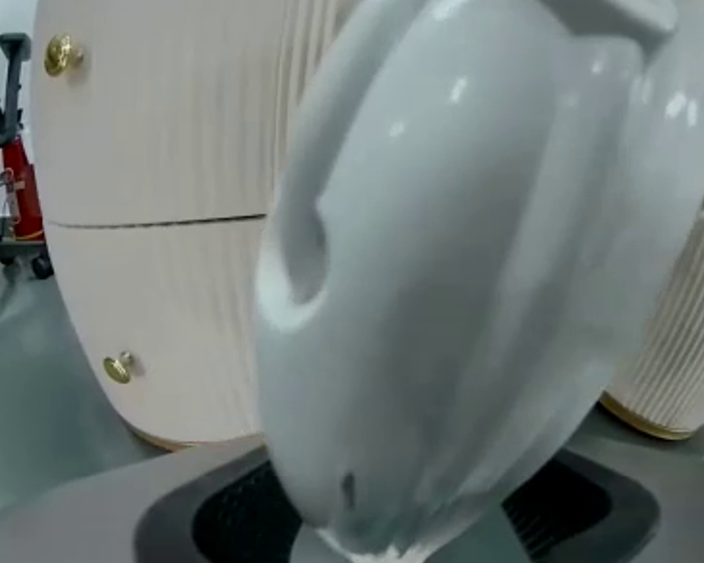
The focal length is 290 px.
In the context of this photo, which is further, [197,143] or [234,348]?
[234,348]

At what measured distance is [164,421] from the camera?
9.62 inches

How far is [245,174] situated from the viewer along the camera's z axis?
0.181m

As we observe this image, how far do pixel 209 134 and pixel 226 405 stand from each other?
0.724ft

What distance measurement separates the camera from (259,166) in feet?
0.599

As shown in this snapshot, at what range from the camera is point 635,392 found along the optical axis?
0.918ft

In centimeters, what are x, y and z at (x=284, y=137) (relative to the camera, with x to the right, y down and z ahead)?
(-4.6, -9.4, 18.1)

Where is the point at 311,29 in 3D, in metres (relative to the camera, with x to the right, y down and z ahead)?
(-0.032, -0.163, 0.157)

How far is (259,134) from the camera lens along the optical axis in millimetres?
174

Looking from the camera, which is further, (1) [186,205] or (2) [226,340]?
(2) [226,340]

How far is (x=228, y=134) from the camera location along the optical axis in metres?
0.166

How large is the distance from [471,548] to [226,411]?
0.854 feet

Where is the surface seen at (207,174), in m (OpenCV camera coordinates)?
(-0.091, -0.066, 0.171)

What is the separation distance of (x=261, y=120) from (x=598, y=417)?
52.8cm

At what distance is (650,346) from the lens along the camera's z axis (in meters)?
0.260

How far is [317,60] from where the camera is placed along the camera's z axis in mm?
167

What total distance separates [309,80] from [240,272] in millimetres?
139

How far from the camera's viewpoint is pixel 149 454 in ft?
0.906

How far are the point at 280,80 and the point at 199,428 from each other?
0.298m

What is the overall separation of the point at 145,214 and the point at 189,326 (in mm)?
85
